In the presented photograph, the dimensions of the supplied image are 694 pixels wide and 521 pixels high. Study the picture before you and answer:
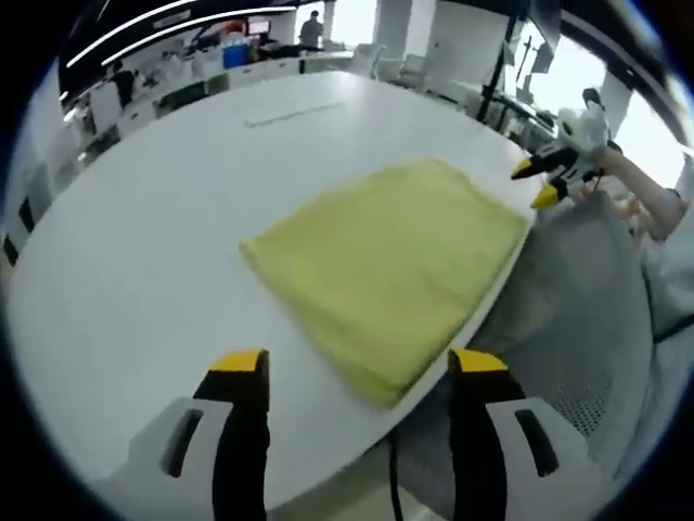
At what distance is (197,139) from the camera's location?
403 millimetres

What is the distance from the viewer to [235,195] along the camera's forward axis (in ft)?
0.934

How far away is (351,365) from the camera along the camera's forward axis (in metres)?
0.174

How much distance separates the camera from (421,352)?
186 mm

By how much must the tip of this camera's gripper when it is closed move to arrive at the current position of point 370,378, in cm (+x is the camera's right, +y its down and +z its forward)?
(1.4, 4.9, 4.4)

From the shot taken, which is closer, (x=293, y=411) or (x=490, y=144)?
(x=293, y=411)

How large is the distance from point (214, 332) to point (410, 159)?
1.309 ft

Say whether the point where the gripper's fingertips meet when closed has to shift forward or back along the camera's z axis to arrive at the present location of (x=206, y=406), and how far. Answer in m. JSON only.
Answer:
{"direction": "back", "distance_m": 0.072}

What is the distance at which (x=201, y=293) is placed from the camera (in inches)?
7.67

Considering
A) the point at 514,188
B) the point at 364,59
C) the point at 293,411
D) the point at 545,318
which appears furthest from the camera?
the point at 364,59

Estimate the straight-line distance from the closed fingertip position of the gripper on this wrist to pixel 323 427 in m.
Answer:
0.088

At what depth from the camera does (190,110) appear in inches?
22.45

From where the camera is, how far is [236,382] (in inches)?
2.83

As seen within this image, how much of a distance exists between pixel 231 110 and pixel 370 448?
2.685 ft

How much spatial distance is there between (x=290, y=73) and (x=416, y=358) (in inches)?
106.79

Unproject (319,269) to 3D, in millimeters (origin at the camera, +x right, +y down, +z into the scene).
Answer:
(-36, 14, 224)

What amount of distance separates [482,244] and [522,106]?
80.1 cm

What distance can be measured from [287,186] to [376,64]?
102.79 inches

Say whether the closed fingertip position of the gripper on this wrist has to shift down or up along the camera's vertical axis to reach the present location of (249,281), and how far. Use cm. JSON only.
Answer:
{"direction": "up", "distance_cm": 2.4}

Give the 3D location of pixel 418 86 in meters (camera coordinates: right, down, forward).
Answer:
(0.948, -2.598, 2.750)

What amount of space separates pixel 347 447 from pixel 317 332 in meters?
0.103

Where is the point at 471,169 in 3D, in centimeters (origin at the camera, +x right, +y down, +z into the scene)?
(23.3, -17.4, 40.3)

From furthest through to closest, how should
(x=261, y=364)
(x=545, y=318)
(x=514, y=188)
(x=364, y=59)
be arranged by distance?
(x=364, y=59), (x=514, y=188), (x=545, y=318), (x=261, y=364)

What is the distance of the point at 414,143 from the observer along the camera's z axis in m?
0.436

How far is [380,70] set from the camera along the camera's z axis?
2.576 meters

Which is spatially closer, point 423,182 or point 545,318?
point 545,318

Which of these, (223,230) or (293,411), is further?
(223,230)
